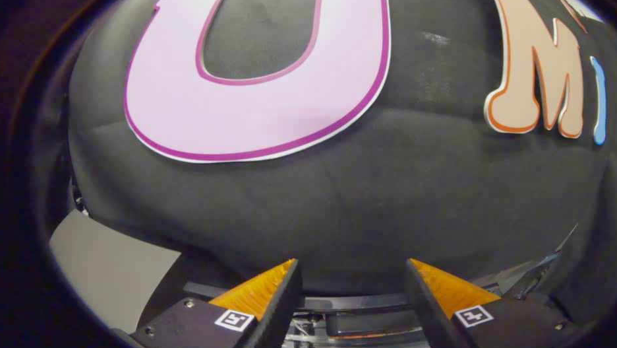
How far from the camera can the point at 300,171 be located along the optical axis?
0.576ft

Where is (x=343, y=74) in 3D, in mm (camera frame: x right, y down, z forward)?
(22, -85, 144)

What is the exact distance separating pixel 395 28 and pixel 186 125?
194 millimetres

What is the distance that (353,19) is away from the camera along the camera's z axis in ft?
0.41

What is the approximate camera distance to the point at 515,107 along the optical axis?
0.444 ft

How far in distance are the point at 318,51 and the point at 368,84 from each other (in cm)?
4.9

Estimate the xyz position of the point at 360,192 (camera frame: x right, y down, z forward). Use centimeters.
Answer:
(4.4, 1.8, 18.1)

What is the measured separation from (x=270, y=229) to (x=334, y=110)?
0.13m

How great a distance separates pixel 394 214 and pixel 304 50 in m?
0.18

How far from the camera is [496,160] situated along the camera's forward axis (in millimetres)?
162

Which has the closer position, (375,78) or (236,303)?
(236,303)

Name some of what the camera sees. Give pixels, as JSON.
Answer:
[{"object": "washing machine", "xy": [357, 331]}]

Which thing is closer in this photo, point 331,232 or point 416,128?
point 416,128

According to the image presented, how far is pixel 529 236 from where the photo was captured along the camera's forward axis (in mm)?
207

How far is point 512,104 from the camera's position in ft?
0.44

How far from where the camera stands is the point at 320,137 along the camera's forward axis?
16.3cm

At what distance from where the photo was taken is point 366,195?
0.598 feet
